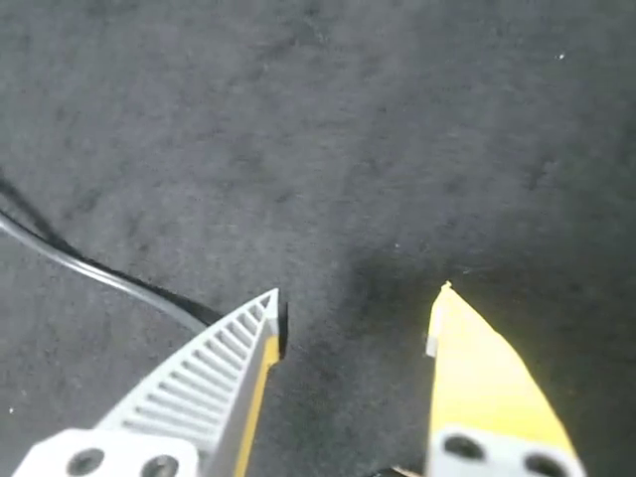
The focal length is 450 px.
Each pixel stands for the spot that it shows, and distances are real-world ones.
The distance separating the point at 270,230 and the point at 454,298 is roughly 6.7 centimeters.
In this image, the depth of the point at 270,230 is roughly 15.9 centimeters.
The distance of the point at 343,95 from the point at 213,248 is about 7.0 centimeters.
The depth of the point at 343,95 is 15.0 centimeters.
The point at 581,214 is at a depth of 14.3 centimeters.
